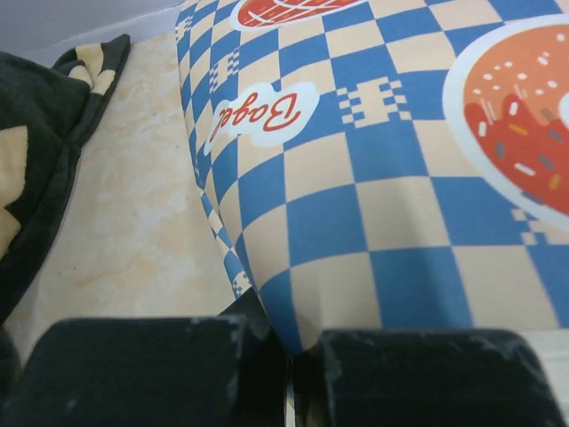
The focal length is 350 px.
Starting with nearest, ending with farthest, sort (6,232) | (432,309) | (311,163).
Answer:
(432,309) < (311,163) < (6,232)

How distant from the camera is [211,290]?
26.7cm

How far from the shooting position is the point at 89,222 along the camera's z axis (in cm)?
31.9

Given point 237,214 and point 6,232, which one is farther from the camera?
point 6,232

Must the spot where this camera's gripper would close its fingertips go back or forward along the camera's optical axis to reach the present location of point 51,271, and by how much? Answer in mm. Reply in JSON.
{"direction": "forward", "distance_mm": 155}

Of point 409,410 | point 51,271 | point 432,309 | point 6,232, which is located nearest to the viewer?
point 409,410

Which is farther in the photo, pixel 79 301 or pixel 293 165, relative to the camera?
pixel 79 301

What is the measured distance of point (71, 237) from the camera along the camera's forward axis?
31.6cm

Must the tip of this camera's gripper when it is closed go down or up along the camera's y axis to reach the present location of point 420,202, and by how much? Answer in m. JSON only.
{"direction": "up", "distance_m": 0.022}

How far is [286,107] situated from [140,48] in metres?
0.407

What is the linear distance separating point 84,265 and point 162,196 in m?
0.089

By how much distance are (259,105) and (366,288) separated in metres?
0.068

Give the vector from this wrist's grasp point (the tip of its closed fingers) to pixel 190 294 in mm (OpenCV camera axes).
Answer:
(-77, 43, 120)

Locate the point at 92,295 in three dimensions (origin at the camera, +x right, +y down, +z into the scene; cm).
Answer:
(-16.3, 6.8, 28.6)

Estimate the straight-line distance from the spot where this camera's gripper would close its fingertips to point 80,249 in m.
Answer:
0.246

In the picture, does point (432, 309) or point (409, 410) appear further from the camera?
point (432, 309)

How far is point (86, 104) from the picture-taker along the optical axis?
0.370 metres

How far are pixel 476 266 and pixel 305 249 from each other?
3.5cm

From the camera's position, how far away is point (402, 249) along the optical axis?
0.072 meters

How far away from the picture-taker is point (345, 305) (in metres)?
0.071

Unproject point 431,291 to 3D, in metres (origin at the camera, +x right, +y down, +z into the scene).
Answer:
(0.028, 0.015, 0.067)

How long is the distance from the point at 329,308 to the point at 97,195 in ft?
1.071

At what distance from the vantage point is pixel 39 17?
1.411ft

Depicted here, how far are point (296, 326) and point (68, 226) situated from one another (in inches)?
12.78

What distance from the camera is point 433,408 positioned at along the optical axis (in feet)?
0.095

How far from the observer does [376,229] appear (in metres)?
0.075

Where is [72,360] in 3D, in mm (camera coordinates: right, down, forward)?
(-20, 14, 32)
